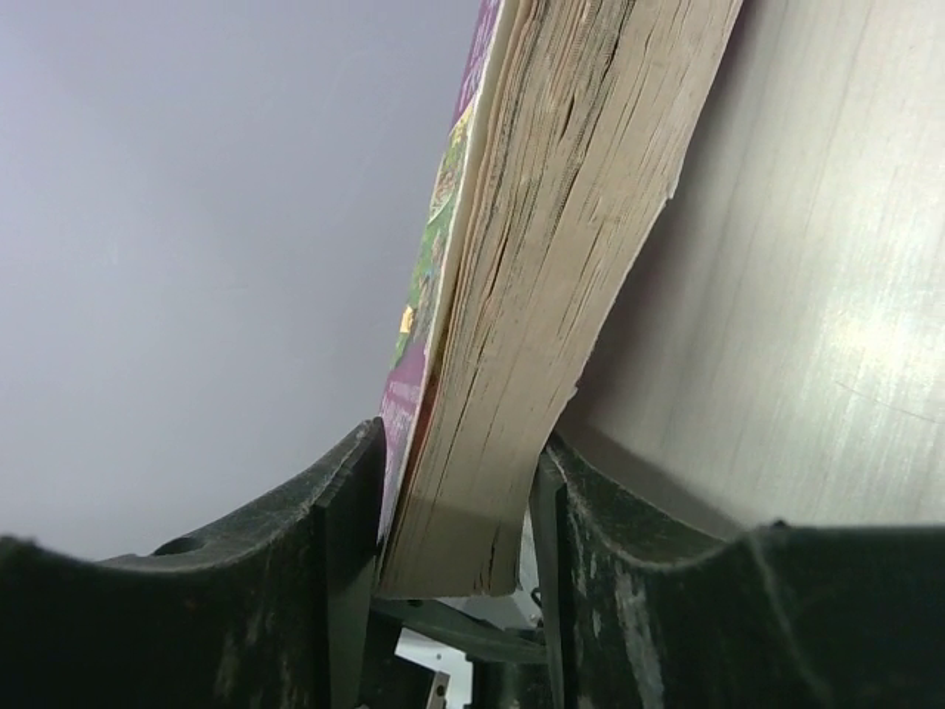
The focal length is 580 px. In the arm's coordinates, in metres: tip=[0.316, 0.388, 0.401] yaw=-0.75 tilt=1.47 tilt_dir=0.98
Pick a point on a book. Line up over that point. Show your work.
Book: at (582, 92)
Spot straight below the gripper: (582, 463)
Offset right in the image: about 0.068 m
Offset up in the image: about 0.049 m
Image right, in the arm's axes = (cos(yaw), sin(yaw)) = (cos(-0.75), sin(-0.75)) = (0.732, -0.682)
Image up, in the arm's axes = (-sin(yaw), cos(yaw)) = (0.682, 0.732)
Move = offset right * image right + offset up * image up = 0.068 * (0.732, -0.682) + 0.049 * (0.682, 0.732) = (0.083, -0.011) m
New position = tip + move = (0.316, 0.388) + (0.083, -0.011) = (0.399, 0.377) m
Distance to move = sqrt(0.083^2 + (-0.011)^2) = 0.084 m
Lined up before moving (within 0.02 m)? 0.084 >= 0.02, so no
